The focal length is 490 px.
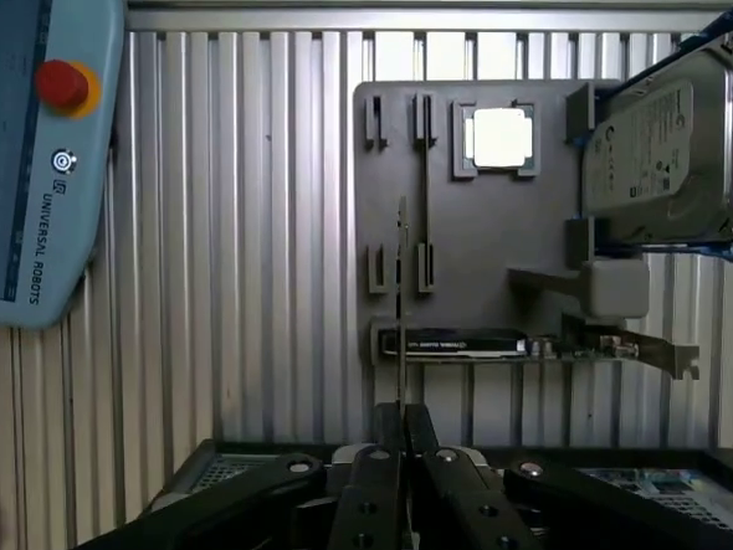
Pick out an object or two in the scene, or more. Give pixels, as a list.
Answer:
- ram (401,296)

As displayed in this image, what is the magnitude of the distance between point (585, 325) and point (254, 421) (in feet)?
0.854

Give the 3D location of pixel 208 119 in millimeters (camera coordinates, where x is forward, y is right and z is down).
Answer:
(379, -123, -121)

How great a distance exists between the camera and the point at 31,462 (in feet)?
1.258

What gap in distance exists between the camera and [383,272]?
0.371 metres

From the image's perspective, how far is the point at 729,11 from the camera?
23.0cm

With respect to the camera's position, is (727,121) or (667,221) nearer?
(727,121)

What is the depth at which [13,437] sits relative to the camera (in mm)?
383

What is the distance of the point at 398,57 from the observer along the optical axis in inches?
14.87

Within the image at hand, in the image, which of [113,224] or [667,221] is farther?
[113,224]

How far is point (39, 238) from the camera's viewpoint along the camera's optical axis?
342 millimetres

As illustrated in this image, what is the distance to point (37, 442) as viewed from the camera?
1.256ft

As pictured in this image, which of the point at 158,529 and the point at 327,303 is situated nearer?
the point at 158,529

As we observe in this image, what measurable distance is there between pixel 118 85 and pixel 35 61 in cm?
5.6

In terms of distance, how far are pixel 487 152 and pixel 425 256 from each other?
3.52 inches

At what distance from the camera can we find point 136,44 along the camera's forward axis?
1.230 ft

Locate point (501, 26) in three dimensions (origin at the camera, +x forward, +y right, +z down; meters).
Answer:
(0.378, 0.105, -0.193)
